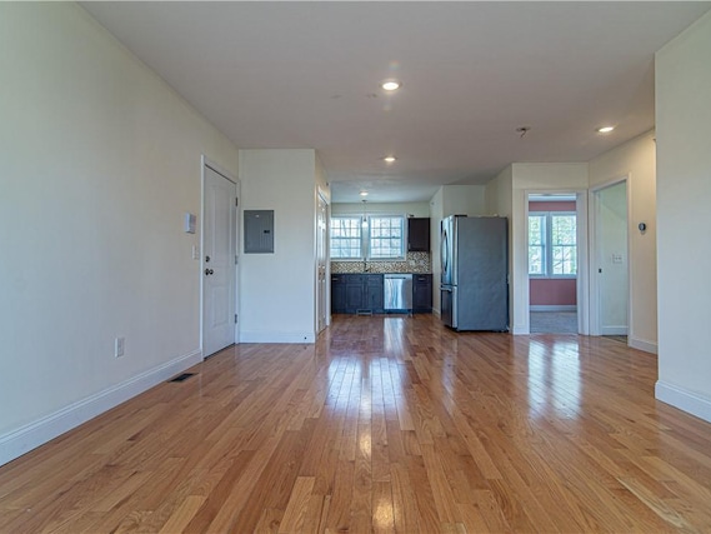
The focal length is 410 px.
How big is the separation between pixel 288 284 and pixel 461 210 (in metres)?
3.64

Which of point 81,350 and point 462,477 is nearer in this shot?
point 462,477

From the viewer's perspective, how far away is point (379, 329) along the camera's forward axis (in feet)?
20.0

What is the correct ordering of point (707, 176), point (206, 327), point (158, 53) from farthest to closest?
point (206, 327)
point (158, 53)
point (707, 176)

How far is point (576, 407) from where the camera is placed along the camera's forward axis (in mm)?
2521

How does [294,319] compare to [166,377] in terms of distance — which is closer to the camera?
[166,377]

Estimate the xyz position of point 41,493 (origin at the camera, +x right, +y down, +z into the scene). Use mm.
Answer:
(-1190, 860, 1587)

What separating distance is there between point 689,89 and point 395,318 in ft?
18.6

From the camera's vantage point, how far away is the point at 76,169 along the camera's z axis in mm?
2281

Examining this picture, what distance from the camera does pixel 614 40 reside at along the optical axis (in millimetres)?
2521

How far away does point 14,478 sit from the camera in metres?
1.70

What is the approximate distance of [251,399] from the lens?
2747 millimetres

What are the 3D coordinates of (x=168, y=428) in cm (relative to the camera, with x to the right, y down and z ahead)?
(-101, 88, 224)

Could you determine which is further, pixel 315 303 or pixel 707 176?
pixel 315 303

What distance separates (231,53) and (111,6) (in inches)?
26.9

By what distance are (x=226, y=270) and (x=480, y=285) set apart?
345cm

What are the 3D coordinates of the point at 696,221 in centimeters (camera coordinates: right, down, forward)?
(201, -27, 233)

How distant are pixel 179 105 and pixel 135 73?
62 centimetres

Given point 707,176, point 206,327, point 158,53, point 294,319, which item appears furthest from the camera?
point 294,319

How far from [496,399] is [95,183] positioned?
2832 millimetres

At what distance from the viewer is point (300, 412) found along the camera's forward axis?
8.15 ft

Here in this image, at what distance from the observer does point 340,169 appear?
597 centimetres

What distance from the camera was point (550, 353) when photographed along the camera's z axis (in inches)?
168
